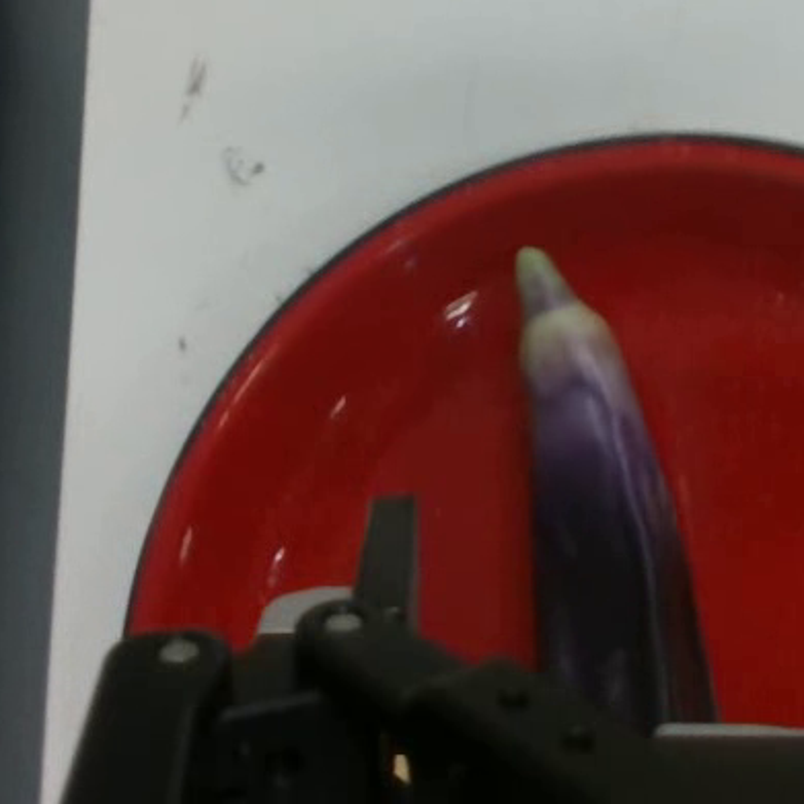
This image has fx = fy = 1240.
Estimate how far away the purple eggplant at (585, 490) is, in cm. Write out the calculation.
Physical size ~ 2.9 cm
Opposite edges: (530, 502), (662, 476)
Size in pixels = sqrt((662 - 530)**2 + (502 - 476)**2) = 135 px
Depth = focal length * physical size / size in pixels = 1240 * 2.9 / 135 = 26.6 cm
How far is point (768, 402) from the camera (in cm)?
28.6
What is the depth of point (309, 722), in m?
0.123
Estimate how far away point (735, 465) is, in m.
0.285
